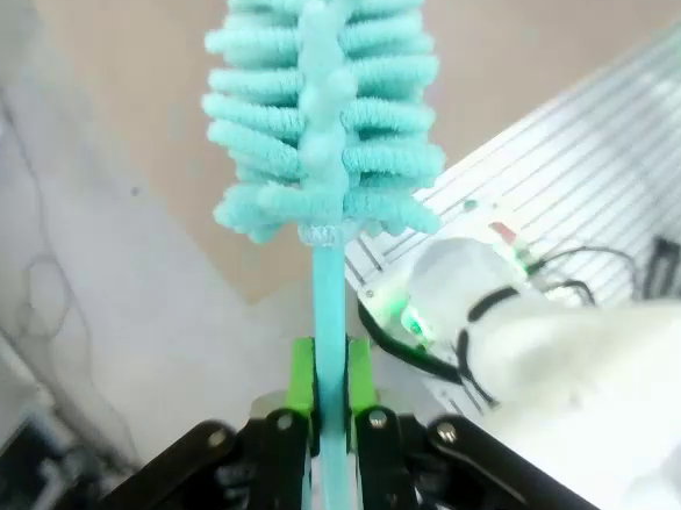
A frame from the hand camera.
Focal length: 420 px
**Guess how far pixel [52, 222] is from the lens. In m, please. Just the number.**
1.137

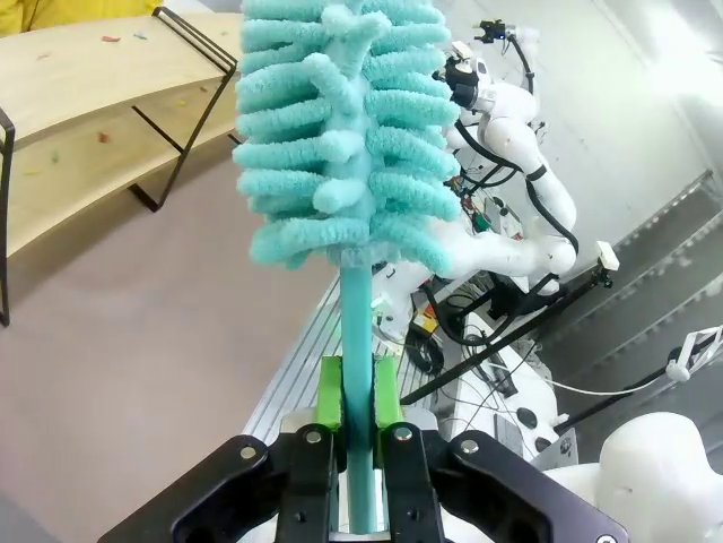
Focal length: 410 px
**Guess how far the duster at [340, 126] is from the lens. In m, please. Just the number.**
0.101

